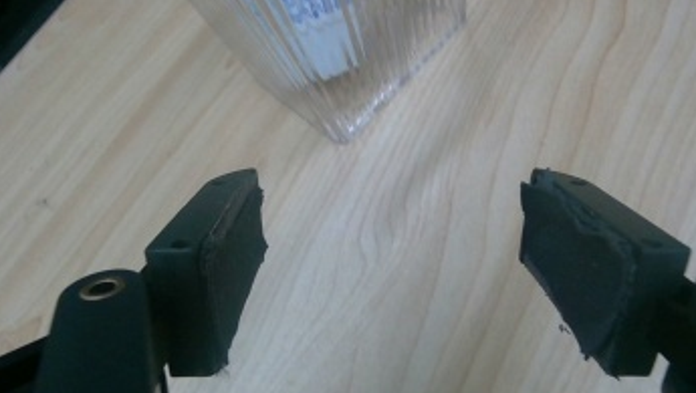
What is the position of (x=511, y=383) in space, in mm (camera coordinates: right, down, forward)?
(62, 71, 162)

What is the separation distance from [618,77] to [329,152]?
0.139 meters

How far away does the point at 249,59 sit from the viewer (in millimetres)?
208

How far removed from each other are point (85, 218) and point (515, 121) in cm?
23.8

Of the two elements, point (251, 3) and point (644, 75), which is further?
point (644, 75)

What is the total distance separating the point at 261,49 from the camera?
0.167m

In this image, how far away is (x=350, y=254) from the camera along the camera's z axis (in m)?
0.200

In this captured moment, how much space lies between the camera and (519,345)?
16.6 centimetres

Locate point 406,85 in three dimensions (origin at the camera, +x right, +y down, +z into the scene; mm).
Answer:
(30, -57, 225)

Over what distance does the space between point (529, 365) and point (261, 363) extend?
11.2cm

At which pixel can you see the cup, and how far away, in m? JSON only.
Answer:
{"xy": [337, 33], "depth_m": 0.166}

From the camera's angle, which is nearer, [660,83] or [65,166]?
[660,83]

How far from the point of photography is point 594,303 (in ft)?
0.260

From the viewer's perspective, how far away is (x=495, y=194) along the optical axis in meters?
0.191

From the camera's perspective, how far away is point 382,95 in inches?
8.49

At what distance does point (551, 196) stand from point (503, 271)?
9.3 centimetres

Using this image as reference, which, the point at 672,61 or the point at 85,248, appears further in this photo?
the point at 85,248

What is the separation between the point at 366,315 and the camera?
0.187 metres
